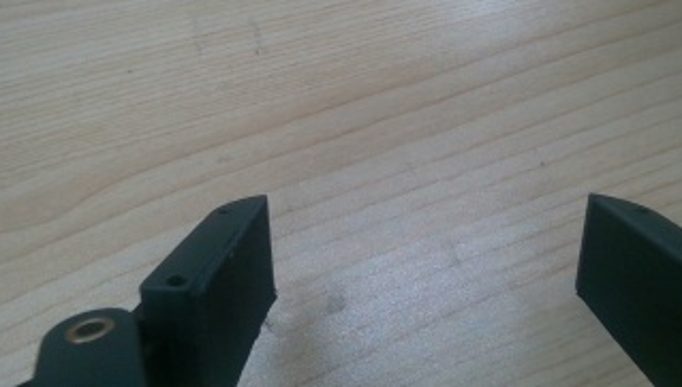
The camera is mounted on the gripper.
Input: Looking at this photo, what's the depth of the spot at column 60, row 334? No need to be exact.
Output: 7 centimetres
Input: Looking at this photo, what's the depth of the spot at column 524, row 82? No need to be exact.
Output: 15 centimetres
Input: Looking at this photo, what's the depth of the spot at column 28, row 142? No need to be exact.
Output: 15 centimetres
Input: Looking at this photo, what's the depth of the spot at column 80, row 189? No need to be exact.
Output: 14 centimetres
Input: Looking at this photo, what's the depth of the spot at column 28, row 229? No need to be exact.
Output: 14 centimetres
Input: Looking at this photo, what's the depth of the spot at column 334, row 202? No need to be exact.
Output: 14 centimetres
Input: Camera distance of the spot at column 229, row 169? No need to be exact.
Output: 14 centimetres
